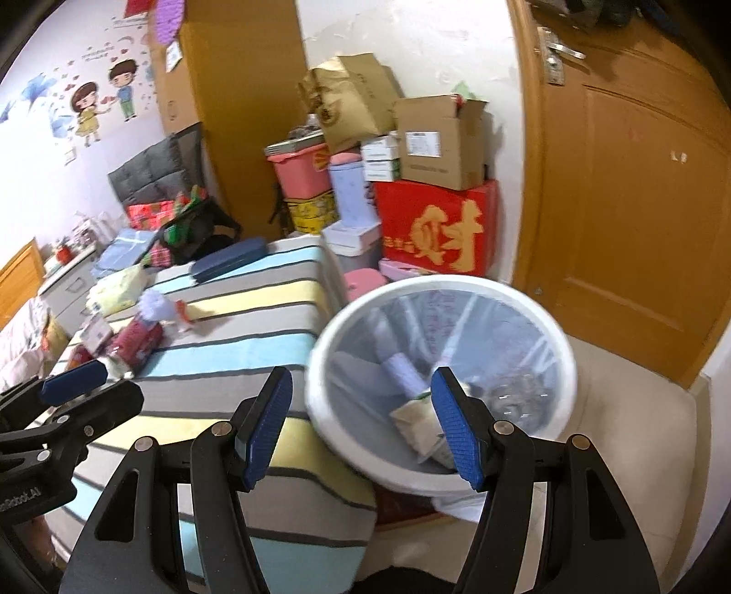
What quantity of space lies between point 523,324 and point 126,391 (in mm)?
334

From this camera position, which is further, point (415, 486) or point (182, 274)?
point (182, 274)

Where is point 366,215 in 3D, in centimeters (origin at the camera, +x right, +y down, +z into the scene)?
(2.9, -32.8, 101.3)

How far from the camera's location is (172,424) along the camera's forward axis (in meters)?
0.210

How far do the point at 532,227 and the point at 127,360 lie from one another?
0.996 meters

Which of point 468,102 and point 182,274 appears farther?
point 468,102

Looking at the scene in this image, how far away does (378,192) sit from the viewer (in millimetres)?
902

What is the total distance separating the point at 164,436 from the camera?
19.9 cm

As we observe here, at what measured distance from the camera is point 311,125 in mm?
980

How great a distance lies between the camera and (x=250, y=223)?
1.093m

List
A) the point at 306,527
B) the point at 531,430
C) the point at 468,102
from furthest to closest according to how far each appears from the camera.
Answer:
1. the point at 468,102
2. the point at 531,430
3. the point at 306,527

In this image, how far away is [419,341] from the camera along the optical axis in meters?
0.361

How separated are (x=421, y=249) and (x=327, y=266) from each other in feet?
1.878

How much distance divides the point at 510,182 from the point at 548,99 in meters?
0.310

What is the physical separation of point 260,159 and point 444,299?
3.390 feet

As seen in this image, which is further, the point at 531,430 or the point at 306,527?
the point at 531,430

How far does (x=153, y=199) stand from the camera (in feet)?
2.528

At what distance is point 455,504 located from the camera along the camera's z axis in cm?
17.5

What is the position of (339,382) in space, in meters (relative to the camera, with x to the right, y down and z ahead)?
(-0.019, 0.074, 0.261)

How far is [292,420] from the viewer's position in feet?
0.681

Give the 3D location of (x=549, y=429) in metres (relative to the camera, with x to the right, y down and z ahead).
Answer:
(0.136, 0.090, 0.153)

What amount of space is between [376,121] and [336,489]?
86.8 centimetres

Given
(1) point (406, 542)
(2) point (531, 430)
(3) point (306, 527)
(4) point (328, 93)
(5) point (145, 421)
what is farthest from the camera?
(4) point (328, 93)
